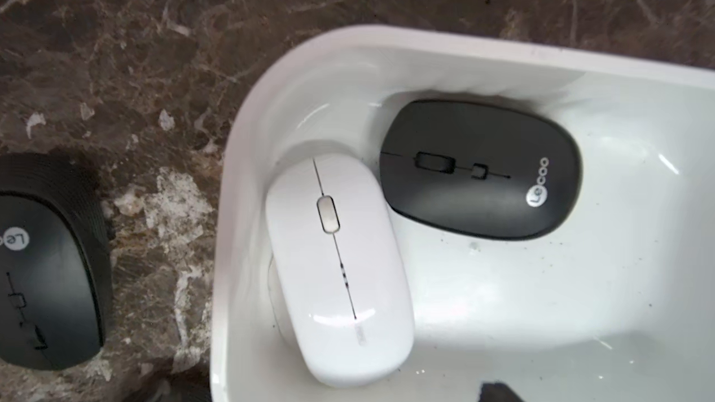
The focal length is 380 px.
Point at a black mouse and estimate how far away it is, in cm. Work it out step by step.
Position in the image: (26, 229)
Endpoints: (14, 153), (49, 369)
Size in pixels = sqrt((49 - 14)^2 + (369 - 153)^2) = 219 px
True size ≈ 9.7 cm
Depth = focal length * true size / size in pixels = 380 * 9.7 / 219 = 16.8 cm
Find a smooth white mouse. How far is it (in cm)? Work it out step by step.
Position in the image: (327, 210)
Endpoints: (312, 158), (368, 382)
Size in pixels = sqrt((368 - 312)^2 + (382 - 158)^2) = 231 px
True size ≈ 10.2 cm
Depth = focal length * true size / size in pixels = 380 * 10.2 / 231 = 16.8 cm
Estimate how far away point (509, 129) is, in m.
0.167
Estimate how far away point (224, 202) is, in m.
0.129
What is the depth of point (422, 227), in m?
0.199
